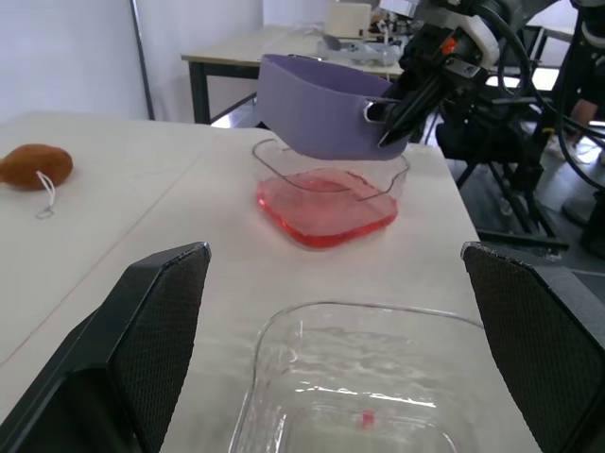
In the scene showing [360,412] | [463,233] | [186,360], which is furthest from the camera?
[463,233]

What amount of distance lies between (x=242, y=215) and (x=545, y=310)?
394 millimetres

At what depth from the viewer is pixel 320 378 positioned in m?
0.265

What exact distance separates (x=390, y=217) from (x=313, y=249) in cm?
10.4

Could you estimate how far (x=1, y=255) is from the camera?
1.184 feet

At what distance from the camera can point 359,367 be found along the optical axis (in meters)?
0.276

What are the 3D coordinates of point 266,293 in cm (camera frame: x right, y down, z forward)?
(-3.4, 6.1, 33.8)

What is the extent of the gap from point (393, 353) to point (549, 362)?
240 mm

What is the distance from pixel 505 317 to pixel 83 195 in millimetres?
502

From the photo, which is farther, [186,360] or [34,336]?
[34,336]

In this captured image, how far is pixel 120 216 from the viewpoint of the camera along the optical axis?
0.428 m

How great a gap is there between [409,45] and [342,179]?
20.4 cm

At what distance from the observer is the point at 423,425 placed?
0.245 m

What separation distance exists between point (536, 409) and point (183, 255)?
7.8 centimetres

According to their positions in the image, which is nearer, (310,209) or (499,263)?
(499,263)

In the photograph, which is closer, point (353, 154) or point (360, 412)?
point (360, 412)

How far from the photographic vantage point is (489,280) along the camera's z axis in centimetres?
8.7

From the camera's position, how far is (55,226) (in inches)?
15.97

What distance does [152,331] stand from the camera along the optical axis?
66mm

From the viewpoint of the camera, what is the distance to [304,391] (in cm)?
25.8

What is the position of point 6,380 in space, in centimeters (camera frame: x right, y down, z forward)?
(-20.5, 10.7, 25.3)

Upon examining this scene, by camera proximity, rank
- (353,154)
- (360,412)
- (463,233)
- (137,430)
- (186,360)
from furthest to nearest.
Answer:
(463,233) → (353,154) → (360,412) → (186,360) → (137,430)

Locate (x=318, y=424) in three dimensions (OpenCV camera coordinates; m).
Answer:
(0.009, 0.129, 0.241)
